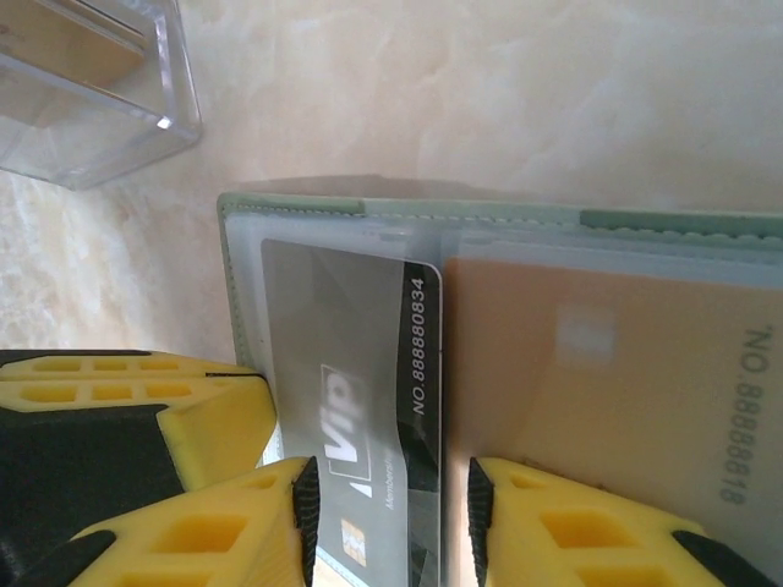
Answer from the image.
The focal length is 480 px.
Prompt: What's the z-distance of the black credit card at pixel <355, 318> from the camera?
a) 0.202 m
b) 0.400 m
c) 0.102 m
Response: c)

Prompt: Is the robot's tool lined up with the black credit card at pixel <355, 318>, allowing 0.012 m of error?
a) No
b) Yes
Response: a)

